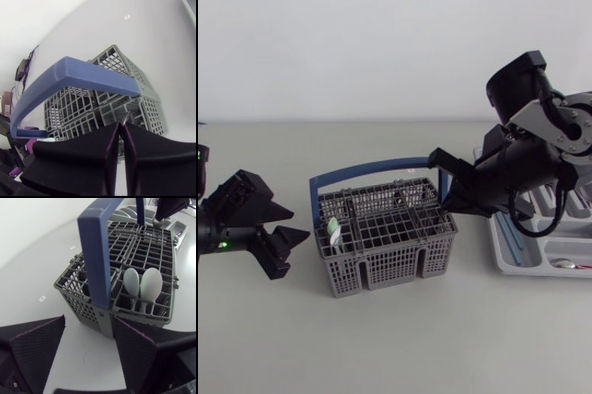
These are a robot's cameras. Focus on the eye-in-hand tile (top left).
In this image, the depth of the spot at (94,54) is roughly 36 cm.
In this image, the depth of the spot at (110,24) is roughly 34 cm.
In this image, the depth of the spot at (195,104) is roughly 17 cm.
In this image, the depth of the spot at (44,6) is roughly 47 cm.
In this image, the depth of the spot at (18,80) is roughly 98 cm.
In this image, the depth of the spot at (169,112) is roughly 20 cm.
